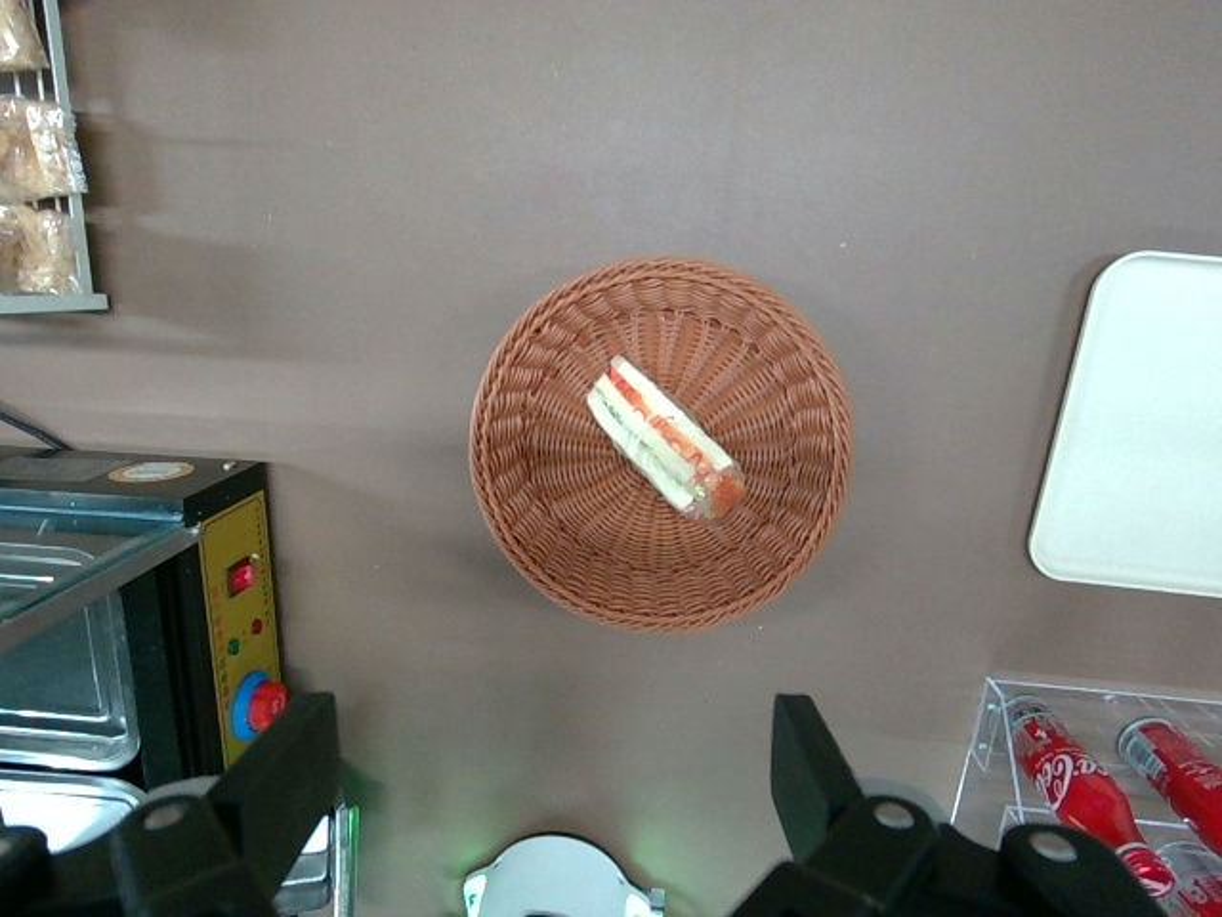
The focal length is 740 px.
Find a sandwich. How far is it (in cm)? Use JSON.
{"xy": [663, 440], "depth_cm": 51.9}
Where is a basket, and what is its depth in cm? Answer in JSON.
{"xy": [556, 554], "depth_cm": 61.6}
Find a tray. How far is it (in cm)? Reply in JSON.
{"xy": [1146, 440], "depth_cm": 58.7}
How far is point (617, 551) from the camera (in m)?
0.632
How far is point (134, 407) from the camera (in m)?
0.645
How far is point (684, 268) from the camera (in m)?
0.535
